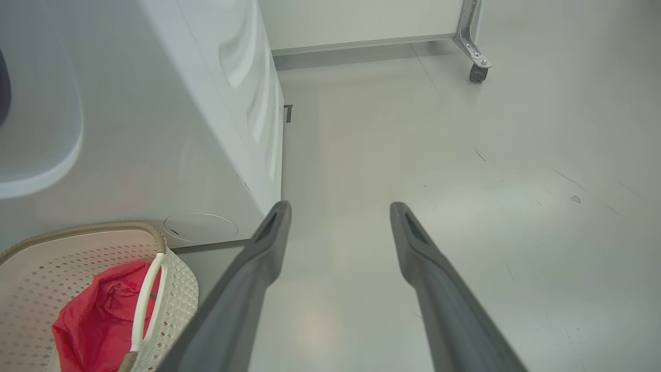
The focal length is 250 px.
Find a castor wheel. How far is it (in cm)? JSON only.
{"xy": [478, 73], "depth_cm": 72.4}
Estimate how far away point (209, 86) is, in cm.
25.6
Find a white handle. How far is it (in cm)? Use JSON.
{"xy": [138, 341], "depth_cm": 25.7}
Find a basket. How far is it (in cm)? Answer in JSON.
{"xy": [51, 264], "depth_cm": 38.7}
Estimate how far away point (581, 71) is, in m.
0.733
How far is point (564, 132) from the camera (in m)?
0.586
